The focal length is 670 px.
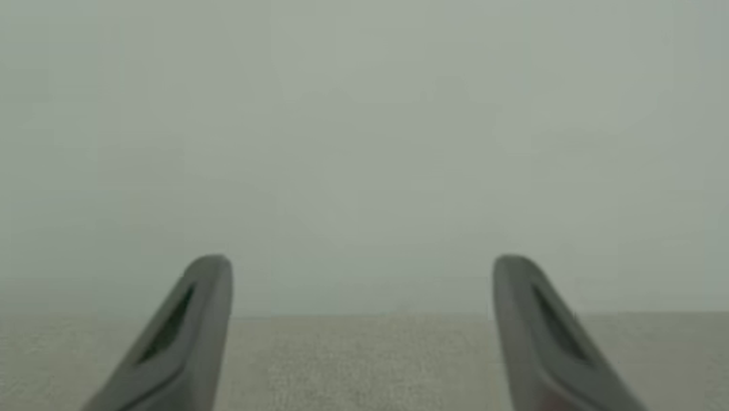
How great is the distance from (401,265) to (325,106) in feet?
0.521

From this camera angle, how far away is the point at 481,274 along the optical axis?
60.0cm

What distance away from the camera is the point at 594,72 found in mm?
537

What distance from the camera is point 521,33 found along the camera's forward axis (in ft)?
1.723

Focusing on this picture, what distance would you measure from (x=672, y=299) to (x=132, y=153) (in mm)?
504

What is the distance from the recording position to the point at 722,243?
1.943 feet

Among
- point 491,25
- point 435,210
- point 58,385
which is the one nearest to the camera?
point 58,385

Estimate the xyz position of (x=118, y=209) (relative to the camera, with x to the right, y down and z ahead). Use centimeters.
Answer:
(-21.6, 0.3, 57.5)

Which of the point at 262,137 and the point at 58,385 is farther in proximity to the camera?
the point at 262,137

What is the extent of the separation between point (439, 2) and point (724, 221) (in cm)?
31.9

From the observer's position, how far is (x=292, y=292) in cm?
60.6

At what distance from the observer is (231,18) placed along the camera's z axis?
518 millimetres

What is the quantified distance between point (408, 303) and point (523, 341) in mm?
529

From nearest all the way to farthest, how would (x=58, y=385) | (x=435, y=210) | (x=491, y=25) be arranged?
1. (x=58, y=385)
2. (x=491, y=25)
3. (x=435, y=210)

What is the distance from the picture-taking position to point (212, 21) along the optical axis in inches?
20.41

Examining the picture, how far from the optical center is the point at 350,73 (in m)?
0.535

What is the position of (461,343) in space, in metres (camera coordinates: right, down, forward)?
(0.058, 0.083, 0.392)

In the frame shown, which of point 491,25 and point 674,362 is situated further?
point 491,25

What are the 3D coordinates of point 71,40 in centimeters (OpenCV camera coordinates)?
(-23.3, -13.1, 52.3)

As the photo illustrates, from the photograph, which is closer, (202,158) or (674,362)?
(674,362)

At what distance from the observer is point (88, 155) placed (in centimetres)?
55.7

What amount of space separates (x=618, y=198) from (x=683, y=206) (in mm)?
59

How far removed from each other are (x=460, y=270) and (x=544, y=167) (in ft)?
0.386
